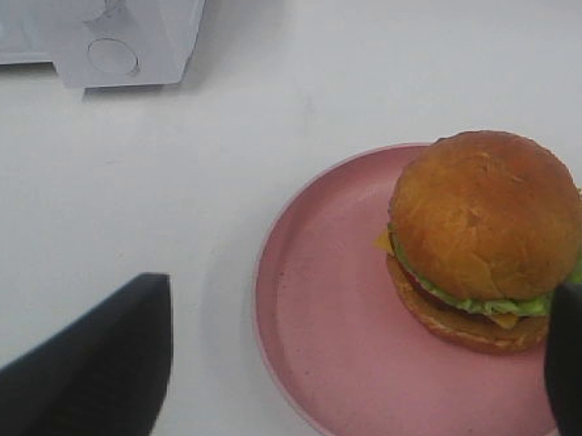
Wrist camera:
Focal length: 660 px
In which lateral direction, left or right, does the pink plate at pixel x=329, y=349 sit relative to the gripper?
left

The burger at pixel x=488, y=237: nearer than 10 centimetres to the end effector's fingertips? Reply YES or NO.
NO

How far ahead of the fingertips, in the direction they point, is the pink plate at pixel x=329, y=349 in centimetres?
19.5 centimetres

